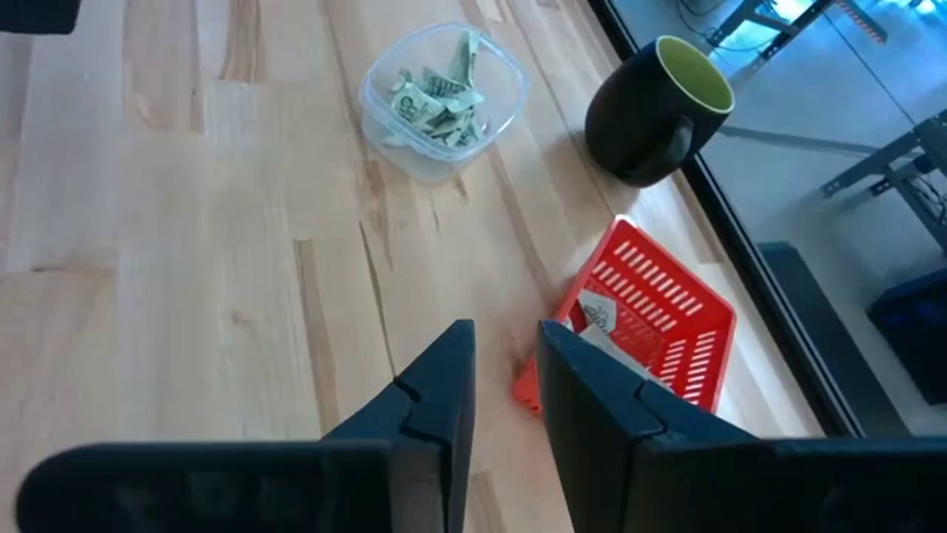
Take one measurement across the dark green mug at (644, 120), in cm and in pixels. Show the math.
True span ≈ 12.6 cm
Edge pixels: (598, 162), (710, 62)
Apparent span = √((710 − 598)² + (162 − 62)²) = 150 px
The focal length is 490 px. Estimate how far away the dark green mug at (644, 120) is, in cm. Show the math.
Depth = focal length × true span ÷ apparent span = 490 × 12.6 ÷ 150 = 41.2 cm
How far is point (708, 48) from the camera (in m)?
3.01
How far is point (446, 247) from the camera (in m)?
0.34
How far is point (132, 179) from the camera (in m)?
0.27
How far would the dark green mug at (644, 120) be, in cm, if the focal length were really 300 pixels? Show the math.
Depth = focal length × true span ÷ apparent span = 300 × 12.6 ÷ 150 = 25.2 cm
